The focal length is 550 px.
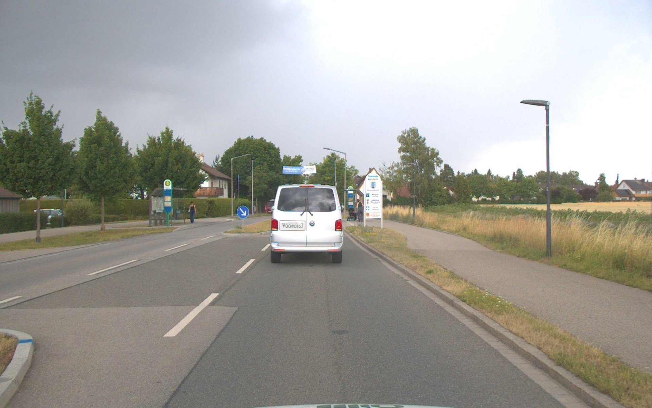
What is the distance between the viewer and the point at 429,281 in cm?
1042

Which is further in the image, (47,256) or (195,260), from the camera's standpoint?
(47,256)

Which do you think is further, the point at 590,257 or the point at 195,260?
the point at 195,260

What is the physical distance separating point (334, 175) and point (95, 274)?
64.3 m

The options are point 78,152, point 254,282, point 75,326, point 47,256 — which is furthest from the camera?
point 78,152

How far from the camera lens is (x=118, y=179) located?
32.4m

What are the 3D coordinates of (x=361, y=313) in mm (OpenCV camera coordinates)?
(417, 1496, 7611)

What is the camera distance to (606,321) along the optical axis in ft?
23.6

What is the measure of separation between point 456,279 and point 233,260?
21.9 feet

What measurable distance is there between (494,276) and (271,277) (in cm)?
466

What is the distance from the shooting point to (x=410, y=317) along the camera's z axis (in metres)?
7.46

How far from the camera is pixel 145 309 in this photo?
774 centimetres

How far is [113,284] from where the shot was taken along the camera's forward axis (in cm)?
1041

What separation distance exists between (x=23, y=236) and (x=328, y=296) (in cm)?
2653

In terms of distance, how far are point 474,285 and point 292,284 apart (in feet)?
11.1

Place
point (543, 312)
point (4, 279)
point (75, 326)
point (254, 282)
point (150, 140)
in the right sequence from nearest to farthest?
point (75, 326) → point (543, 312) → point (254, 282) → point (4, 279) → point (150, 140)

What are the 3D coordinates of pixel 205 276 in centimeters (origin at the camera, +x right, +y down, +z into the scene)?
(-262, 149, 1137)

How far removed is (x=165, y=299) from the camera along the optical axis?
343 inches

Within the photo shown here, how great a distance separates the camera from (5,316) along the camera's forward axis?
732cm

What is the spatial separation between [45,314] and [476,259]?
11037 millimetres

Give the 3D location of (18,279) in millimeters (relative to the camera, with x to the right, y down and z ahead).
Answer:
(-6498, 1556, 11400)

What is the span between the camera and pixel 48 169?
80.1 feet

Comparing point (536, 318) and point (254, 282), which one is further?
point (254, 282)
